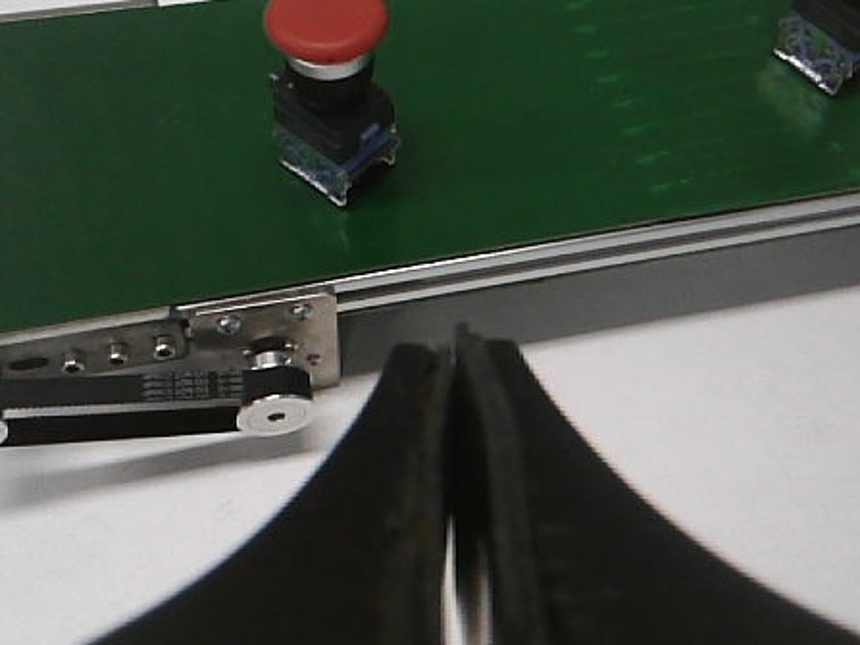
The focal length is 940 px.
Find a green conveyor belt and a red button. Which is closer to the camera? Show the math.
Green conveyor belt: at (581, 95), depth: about 37.8 cm
Red button: at (328, 18), depth: about 28.8 cm
Compare the depths: 28.8 < 37.8
Closer to the camera: red button
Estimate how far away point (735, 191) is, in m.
0.35
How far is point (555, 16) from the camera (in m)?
0.41
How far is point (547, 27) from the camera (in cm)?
40.2
